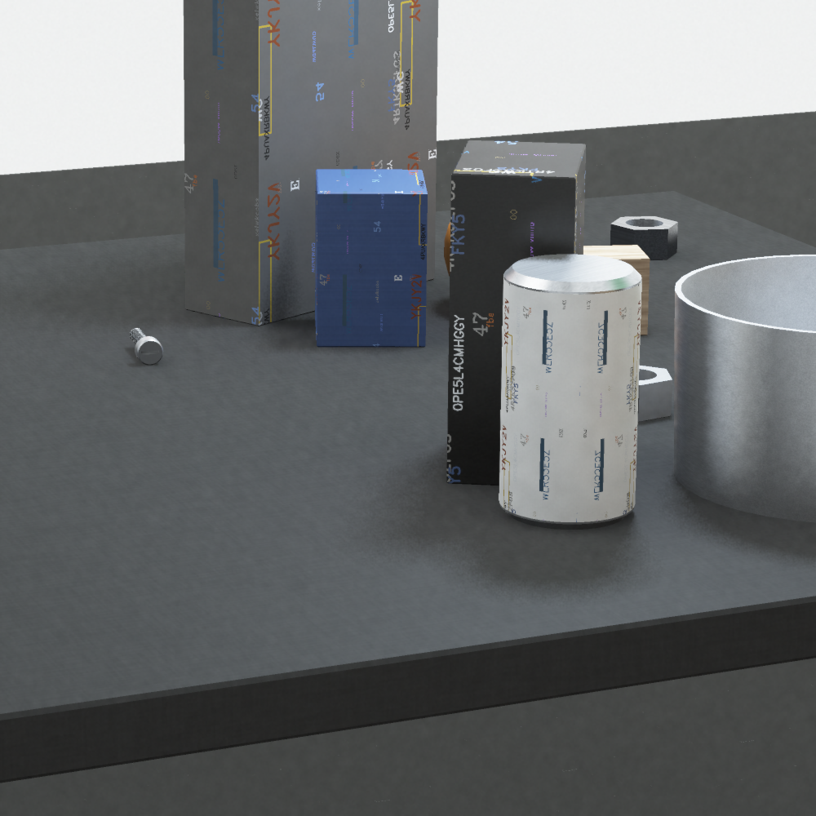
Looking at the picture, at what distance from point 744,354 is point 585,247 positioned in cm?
37.4

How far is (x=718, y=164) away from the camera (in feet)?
21.893

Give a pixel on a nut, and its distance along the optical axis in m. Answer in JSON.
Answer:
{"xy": [646, 235], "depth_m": 2.176}

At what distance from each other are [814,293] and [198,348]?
0.375 metres

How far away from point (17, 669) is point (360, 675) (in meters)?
0.145

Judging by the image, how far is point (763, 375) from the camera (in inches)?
64.46

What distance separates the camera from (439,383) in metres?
1.885

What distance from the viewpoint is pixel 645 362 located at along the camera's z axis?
1.935 m

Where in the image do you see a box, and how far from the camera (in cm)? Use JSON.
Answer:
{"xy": [370, 258], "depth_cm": 194.6}

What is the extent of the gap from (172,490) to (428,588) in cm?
19.5

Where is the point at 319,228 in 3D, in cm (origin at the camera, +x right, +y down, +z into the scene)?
(-5.0, -10.2, 194.0)

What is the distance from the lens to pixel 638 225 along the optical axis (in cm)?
220.6

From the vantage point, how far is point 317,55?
6.559 feet

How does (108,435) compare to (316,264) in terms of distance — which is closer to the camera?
(108,435)

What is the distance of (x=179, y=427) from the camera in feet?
5.891

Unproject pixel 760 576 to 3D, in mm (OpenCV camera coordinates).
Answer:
(162, 78, 1567)

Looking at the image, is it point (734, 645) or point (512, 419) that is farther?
point (512, 419)

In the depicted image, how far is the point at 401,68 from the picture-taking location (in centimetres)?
206.1
